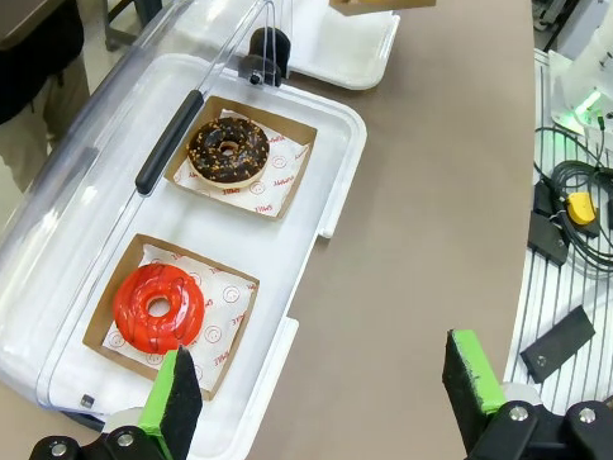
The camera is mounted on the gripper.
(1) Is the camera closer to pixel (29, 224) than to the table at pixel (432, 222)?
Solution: yes
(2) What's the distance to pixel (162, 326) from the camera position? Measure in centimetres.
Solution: 42.0 cm from the camera.
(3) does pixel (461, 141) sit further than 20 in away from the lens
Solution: yes
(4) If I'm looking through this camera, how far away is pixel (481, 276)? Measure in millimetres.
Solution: About 576 mm from the camera.
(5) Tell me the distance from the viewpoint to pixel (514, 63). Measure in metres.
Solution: The depth is 0.795 m.
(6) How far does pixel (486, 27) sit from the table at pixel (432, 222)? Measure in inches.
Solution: Close to 19.9 in.
